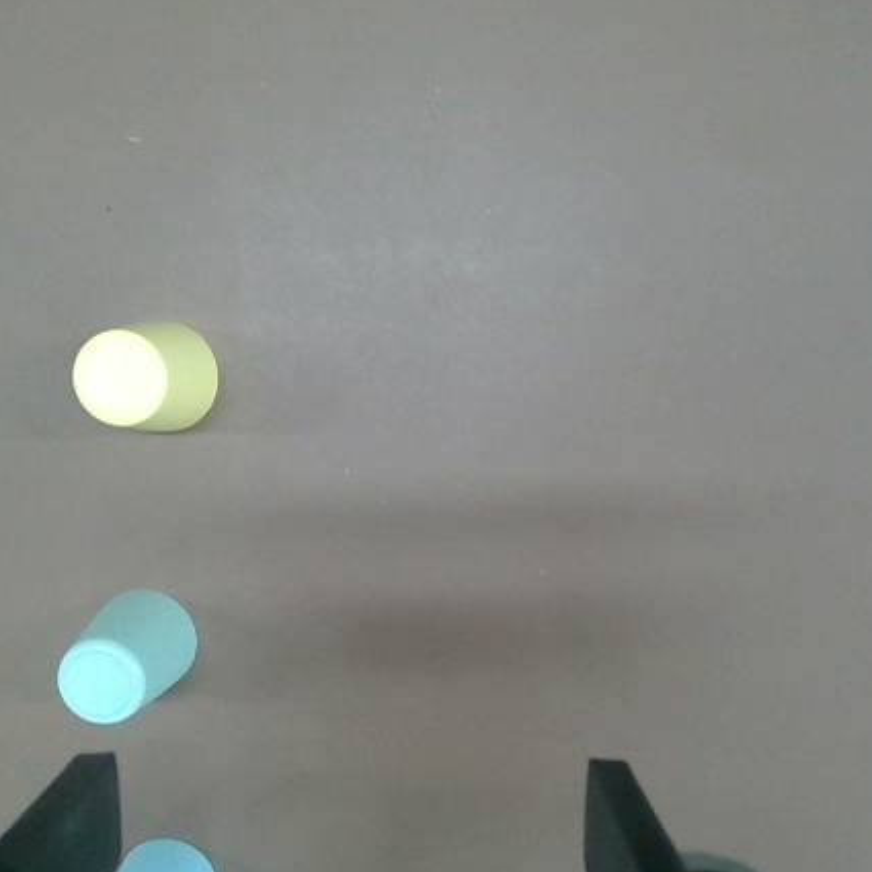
<question>With pixel x increasing to the right, is the light blue cup at pixel (132, 653)'s x-coordinate minus the image centre's x negative or positive?</question>
<answer>Negative</answer>
<question>Where would the light blue cup at pixel (132, 653) land, top or bottom, once the image is given a quarter-turn clockwise?</question>
<answer>Top</answer>
<question>Which side should I shove the yellow cup at pixel (142, 376) from, left or right, so it slides out of the frame across the more distant side edge?</question>
<answer>Left</answer>
